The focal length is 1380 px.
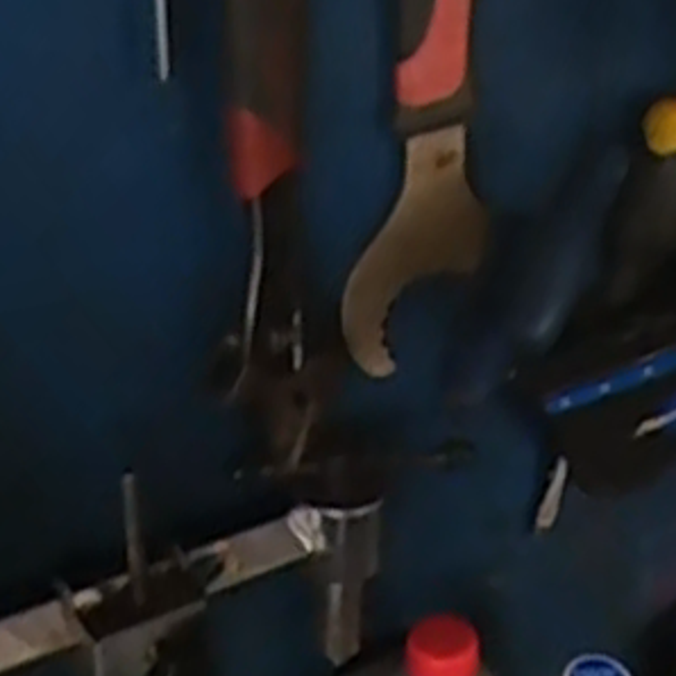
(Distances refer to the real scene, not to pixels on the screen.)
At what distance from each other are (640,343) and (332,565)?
0.148 m

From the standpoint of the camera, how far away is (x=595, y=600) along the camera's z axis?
2.215 ft

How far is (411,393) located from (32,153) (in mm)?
184

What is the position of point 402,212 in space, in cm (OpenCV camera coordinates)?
(2.4, -4.7, 51.9)

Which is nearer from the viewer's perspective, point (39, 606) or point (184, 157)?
point (184, 157)

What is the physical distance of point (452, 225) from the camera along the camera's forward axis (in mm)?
532

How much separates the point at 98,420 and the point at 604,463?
237 millimetres

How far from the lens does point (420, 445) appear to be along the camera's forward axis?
0.544 m

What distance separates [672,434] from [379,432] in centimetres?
14.7

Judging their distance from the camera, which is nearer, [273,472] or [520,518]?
[273,472]

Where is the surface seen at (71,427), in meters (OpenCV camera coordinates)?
(-0.092, 0.031, 0.488)

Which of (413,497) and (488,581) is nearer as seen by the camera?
(413,497)

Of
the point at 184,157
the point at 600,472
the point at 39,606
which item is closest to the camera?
the point at 184,157

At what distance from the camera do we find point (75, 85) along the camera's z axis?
0.427 metres

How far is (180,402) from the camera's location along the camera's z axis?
0.500 meters

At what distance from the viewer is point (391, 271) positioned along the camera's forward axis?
0.528 m

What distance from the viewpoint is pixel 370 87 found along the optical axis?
1.567 feet

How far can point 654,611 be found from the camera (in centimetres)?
71.3

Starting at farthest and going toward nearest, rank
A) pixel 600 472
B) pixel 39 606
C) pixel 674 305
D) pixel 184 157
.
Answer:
pixel 600 472
pixel 674 305
pixel 39 606
pixel 184 157

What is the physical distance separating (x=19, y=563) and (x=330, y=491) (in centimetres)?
11.6

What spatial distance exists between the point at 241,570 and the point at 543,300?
0.152 metres

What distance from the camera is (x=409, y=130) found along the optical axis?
19.58 inches

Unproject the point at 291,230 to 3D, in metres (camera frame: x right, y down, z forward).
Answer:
(-0.016, -0.037, 0.473)
